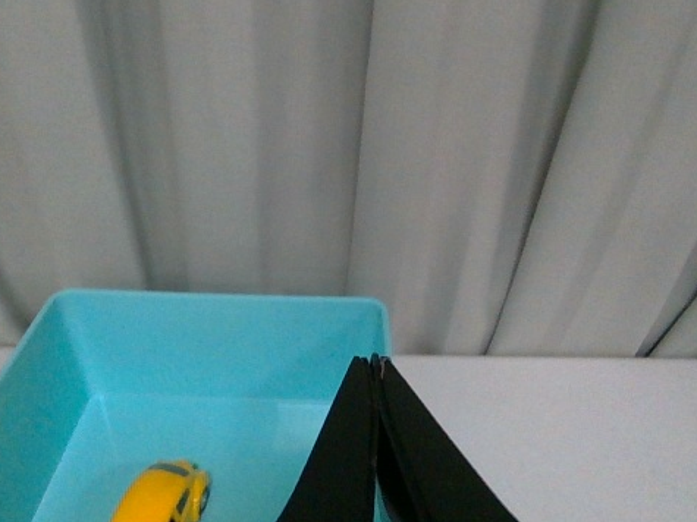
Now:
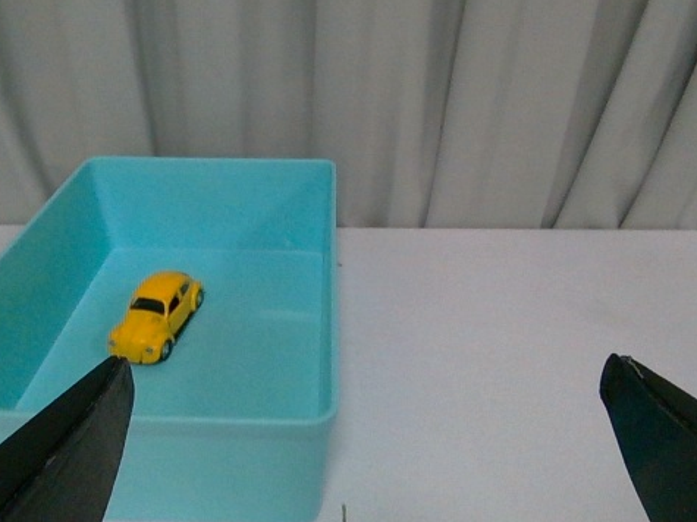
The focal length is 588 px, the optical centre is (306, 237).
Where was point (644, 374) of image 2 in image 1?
on the gripper
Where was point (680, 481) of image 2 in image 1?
on the gripper
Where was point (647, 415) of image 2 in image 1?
on the gripper
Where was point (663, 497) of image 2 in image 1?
on the gripper
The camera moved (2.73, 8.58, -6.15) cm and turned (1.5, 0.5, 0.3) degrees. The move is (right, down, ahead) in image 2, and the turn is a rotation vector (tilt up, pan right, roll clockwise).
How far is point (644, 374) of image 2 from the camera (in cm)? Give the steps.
Same point in image 1: it moves with the camera, so can't triangulate
Depth by eye ≈ 9.2 cm
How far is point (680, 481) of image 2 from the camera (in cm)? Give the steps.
Same point in image 1: it moves with the camera, so can't triangulate
Depth by eye ≈ 8.2 cm
